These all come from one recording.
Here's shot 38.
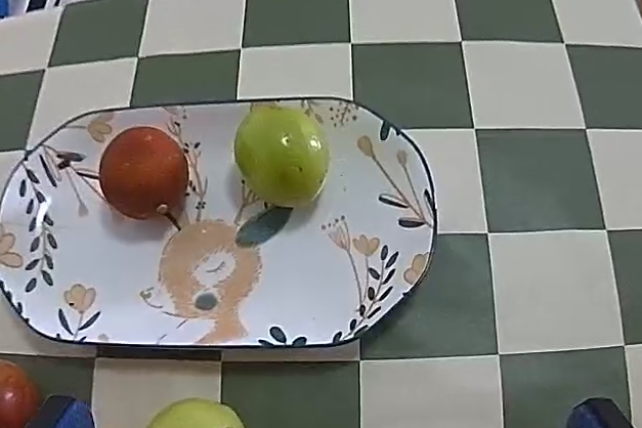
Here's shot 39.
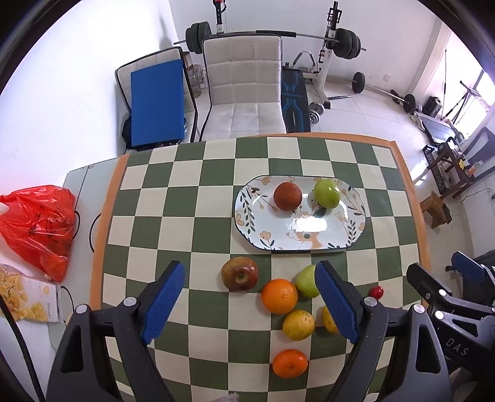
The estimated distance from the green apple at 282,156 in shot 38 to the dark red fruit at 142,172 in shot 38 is 0.08 m.
